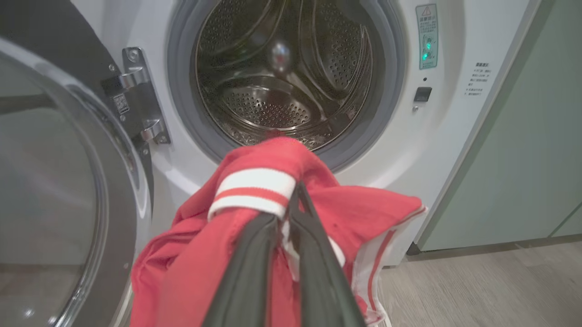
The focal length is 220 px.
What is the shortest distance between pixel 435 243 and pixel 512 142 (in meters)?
0.291

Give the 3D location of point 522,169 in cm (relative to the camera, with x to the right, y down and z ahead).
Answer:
(45.9, 2.5, 41.9)

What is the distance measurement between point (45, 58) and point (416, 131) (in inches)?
17.83

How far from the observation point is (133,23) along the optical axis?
257 millimetres

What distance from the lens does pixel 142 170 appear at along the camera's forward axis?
291 mm

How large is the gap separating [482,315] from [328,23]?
0.721 meters

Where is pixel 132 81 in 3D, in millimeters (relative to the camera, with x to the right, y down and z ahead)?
(-195, -93, 271)

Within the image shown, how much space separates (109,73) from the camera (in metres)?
0.240

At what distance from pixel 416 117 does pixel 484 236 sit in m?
0.441

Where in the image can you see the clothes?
(254, 181)

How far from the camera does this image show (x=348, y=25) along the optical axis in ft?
0.915

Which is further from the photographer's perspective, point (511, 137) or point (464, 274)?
point (464, 274)

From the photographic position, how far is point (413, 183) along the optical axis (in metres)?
0.409

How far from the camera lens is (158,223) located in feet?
1.451

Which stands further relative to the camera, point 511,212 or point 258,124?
point 511,212

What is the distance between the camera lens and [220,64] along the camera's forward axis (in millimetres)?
312

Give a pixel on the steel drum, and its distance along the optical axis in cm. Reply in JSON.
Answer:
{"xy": [282, 77], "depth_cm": 33.3}

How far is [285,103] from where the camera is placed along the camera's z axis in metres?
0.356

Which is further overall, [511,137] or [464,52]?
[511,137]
